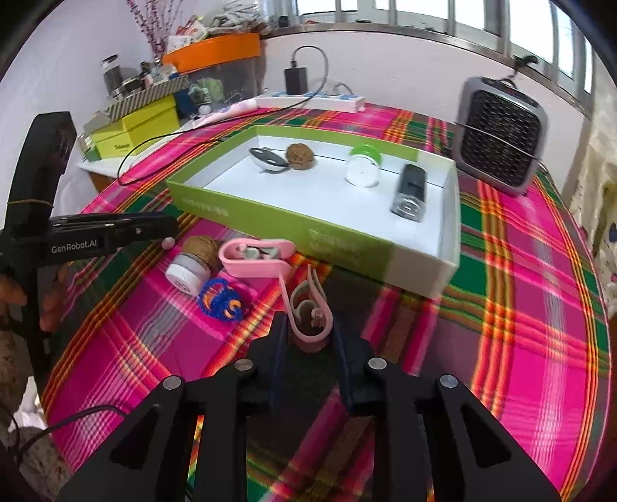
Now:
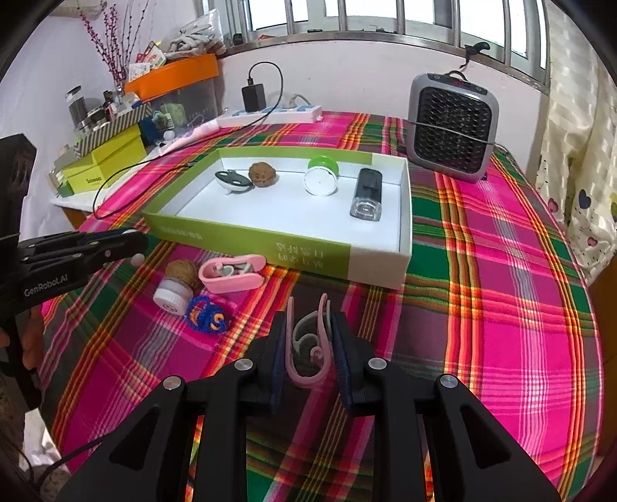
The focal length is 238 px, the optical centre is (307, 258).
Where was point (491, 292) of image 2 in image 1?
[524, 316]
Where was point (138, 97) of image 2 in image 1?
[176, 69]
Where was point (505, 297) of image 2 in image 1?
[536, 323]
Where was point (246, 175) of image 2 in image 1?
[282, 155]
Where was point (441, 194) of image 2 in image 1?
[483, 203]
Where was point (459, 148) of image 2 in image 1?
[505, 158]
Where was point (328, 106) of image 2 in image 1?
[371, 99]
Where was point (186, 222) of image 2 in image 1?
[213, 196]
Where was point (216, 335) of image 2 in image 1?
[230, 324]
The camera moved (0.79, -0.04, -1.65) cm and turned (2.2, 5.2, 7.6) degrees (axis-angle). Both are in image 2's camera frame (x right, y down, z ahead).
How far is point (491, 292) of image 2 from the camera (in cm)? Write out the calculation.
In image 1: (524, 316)
Lens distortion: too large to triangulate
Depth ≈ 14.6 cm
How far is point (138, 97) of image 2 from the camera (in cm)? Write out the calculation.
In image 1: (176, 69)
Lens distortion: too large to triangulate
Depth ≈ 41.5 cm
